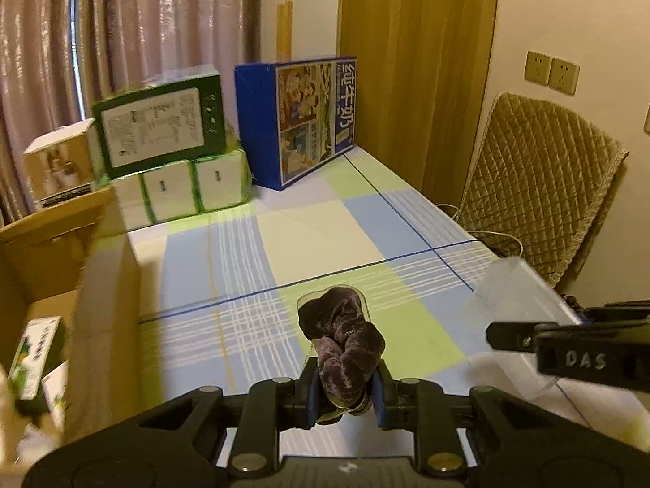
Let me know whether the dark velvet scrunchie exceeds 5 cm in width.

nope

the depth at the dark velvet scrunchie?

14.7 cm

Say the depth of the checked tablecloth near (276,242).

46.5 cm

